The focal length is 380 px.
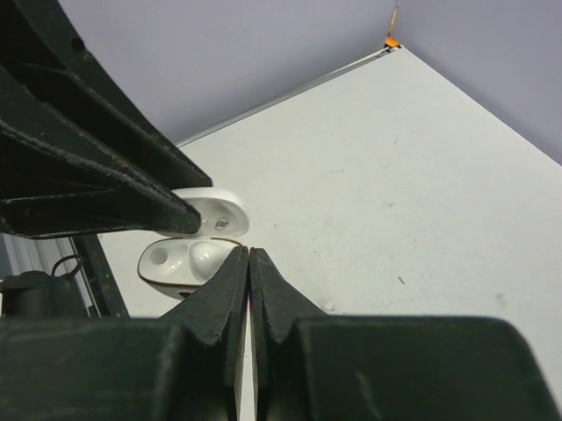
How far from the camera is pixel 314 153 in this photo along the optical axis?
662 mm

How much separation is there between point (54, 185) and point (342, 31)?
0.74m

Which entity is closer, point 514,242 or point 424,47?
point 514,242

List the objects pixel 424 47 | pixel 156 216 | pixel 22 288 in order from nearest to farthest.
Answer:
1. pixel 156 216
2. pixel 22 288
3. pixel 424 47

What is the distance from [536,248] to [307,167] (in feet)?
1.16

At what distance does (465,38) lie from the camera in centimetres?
69.7

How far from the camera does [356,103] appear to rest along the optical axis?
2.387 feet

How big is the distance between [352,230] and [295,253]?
0.09 m

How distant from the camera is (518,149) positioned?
667mm

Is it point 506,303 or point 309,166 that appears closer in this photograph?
point 506,303

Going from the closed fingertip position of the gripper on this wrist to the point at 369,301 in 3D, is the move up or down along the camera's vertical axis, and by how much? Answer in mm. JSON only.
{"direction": "down", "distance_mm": 105}

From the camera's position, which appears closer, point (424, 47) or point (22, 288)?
point (22, 288)

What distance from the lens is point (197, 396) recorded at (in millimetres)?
42

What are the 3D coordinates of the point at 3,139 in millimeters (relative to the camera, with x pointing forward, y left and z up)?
(126, 97, 25)

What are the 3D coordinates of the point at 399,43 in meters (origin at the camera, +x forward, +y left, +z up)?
(0.835, -0.256, 0.361)

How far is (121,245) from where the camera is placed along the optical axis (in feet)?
1.85

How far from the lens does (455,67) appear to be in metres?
0.75

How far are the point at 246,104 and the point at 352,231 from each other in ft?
1.15

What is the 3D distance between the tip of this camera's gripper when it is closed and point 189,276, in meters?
0.03

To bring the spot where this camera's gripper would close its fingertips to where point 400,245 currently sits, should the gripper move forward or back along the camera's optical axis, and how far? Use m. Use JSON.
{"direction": "forward", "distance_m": 0.419}

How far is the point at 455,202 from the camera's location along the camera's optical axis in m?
0.61

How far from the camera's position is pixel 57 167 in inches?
5.34

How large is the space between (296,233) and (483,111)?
429 mm

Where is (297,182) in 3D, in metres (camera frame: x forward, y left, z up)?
(0.628, -0.026, 0.045)

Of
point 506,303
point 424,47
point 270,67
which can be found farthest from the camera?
point 424,47

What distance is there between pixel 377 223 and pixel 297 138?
21.0cm

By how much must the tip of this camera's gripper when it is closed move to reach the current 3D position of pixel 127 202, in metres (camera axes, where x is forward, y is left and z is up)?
(0.001, 0.049, 0.021)
